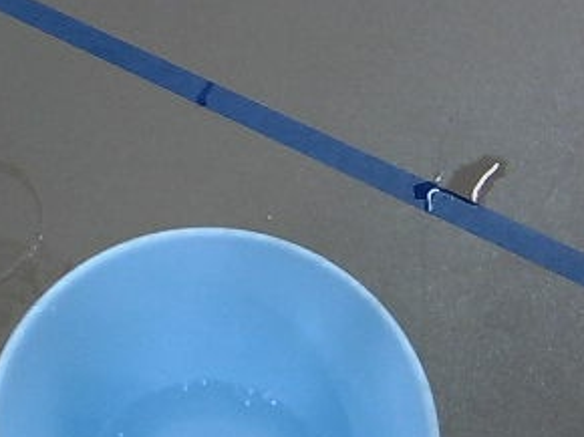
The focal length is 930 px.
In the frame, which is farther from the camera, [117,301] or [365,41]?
[365,41]

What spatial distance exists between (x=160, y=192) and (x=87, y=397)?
94 mm

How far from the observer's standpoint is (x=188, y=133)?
28.8cm

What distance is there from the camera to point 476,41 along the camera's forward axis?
0.314 m

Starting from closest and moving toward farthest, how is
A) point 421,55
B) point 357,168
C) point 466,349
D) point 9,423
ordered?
point 9,423, point 466,349, point 357,168, point 421,55

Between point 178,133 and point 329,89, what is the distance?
51 mm

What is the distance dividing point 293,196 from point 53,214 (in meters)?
0.072

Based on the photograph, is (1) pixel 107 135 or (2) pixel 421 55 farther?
(2) pixel 421 55

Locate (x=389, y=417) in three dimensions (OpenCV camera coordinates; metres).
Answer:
(0.018, 0.037, 0.174)

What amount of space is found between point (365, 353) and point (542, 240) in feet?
0.384

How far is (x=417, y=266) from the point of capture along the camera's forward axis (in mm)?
269

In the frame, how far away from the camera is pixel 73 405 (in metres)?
0.190

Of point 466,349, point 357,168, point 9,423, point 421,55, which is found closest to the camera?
point 9,423

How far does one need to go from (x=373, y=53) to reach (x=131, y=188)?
0.093 m

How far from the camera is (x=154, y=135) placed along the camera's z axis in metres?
0.287

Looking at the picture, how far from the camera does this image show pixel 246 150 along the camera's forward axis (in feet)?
0.939

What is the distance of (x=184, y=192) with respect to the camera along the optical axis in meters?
0.277

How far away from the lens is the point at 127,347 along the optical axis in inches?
7.65

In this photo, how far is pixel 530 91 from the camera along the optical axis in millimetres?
304

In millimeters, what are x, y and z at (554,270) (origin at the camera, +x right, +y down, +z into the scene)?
(73, 15, 271)

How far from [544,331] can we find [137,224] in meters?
0.116

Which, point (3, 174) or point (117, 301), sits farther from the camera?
point (3, 174)

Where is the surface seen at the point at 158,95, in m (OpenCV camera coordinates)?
(-0.043, -0.039, 0.295)
